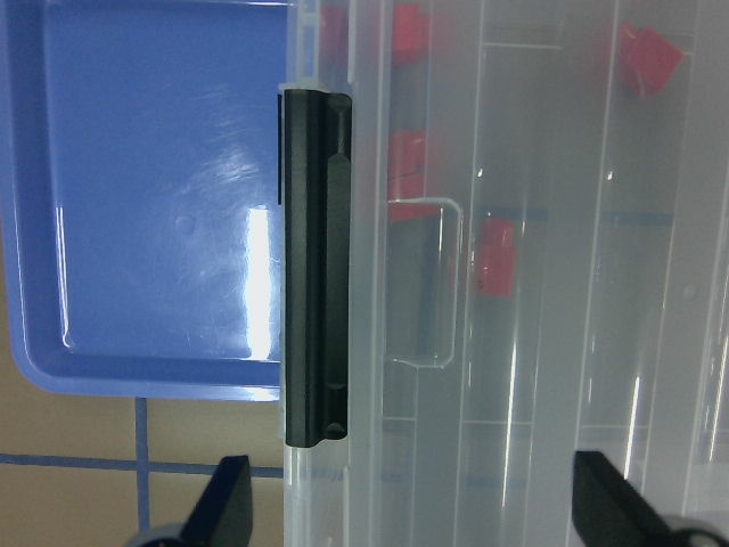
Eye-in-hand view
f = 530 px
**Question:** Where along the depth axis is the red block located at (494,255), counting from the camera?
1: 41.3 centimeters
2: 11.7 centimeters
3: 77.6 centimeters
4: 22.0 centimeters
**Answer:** 1

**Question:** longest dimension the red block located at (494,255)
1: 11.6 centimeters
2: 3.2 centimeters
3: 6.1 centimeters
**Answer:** 3

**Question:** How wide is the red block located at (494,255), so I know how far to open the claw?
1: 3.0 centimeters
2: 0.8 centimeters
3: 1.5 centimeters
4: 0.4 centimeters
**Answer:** 1

